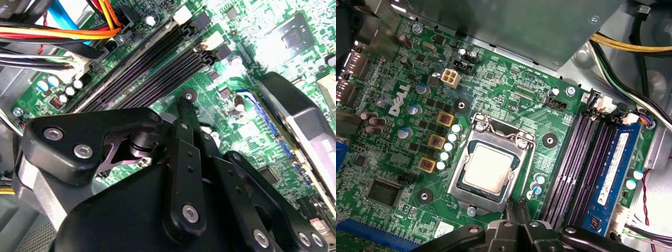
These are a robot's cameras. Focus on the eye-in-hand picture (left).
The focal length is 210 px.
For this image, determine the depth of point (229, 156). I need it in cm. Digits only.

11.9

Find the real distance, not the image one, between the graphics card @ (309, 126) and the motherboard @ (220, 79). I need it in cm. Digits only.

7.3

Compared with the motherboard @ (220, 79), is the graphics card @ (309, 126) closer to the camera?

yes

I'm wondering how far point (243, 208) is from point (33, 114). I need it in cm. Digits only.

17.3

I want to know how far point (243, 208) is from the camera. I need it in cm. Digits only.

7.5

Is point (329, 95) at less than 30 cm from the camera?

yes

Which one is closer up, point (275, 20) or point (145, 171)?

point (145, 171)

